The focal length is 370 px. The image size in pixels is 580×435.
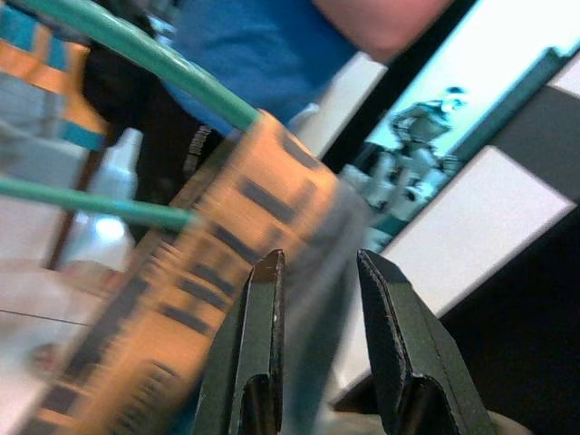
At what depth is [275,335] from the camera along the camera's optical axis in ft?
0.253

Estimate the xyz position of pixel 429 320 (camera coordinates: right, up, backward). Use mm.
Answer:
(31, -23, -81)

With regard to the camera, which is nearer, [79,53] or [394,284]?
[394,284]

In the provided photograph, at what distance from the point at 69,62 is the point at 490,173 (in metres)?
1.048

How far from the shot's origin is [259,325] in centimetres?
7.8

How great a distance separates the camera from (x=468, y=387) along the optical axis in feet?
0.223

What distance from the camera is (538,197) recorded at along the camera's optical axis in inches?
34.64

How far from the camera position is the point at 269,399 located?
0.070 meters

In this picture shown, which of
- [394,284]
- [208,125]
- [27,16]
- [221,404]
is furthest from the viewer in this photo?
[27,16]

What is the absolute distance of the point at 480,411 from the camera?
0.212 feet

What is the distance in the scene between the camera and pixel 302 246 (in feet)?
0.374

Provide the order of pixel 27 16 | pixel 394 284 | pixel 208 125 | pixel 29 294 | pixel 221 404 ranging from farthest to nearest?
pixel 29 294 > pixel 27 16 > pixel 208 125 > pixel 394 284 > pixel 221 404

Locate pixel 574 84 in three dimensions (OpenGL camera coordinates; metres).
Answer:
(0.705, 0.320, -0.903)

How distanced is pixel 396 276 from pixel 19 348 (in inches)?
40.37

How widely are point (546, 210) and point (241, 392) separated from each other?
3.303ft

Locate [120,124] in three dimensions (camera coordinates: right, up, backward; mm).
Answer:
(-384, 206, -842)

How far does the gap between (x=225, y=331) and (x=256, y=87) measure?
19.67 inches

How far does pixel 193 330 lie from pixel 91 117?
875mm

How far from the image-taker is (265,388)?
0.228 ft

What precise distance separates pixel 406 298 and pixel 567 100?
1.086m

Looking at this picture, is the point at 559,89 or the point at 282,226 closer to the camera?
the point at 282,226

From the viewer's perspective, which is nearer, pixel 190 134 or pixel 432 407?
pixel 432 407

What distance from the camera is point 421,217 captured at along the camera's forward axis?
1.113 meters
